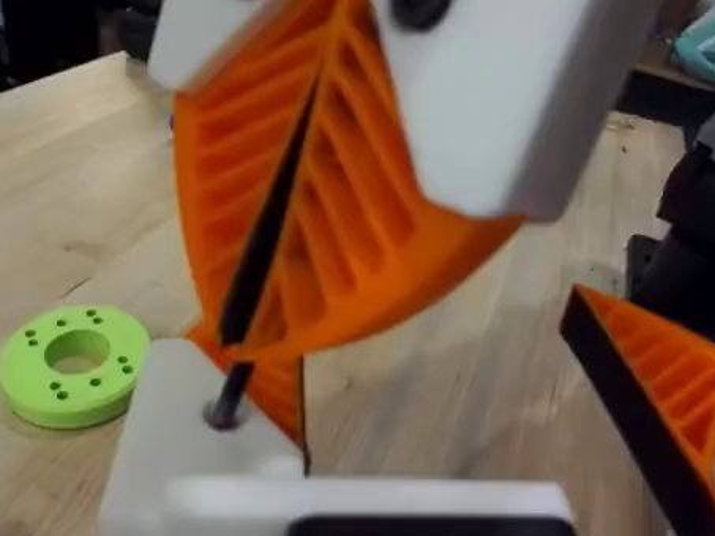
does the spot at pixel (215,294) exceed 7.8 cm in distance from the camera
yep
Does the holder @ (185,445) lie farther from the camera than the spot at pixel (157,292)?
nope
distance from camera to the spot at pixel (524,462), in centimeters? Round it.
36 cm
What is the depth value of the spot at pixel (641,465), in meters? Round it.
0.13 m
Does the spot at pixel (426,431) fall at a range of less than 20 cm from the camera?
nope
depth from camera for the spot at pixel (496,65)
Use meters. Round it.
0.09 m
